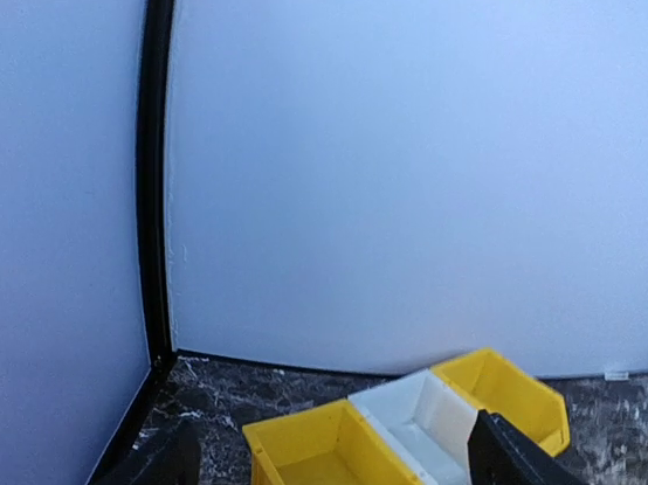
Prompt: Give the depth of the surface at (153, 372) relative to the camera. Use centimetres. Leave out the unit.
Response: 56.4

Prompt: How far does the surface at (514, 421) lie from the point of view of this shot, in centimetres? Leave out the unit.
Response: 47.6

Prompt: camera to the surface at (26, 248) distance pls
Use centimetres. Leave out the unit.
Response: 26.9

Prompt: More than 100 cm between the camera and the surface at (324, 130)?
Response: No.

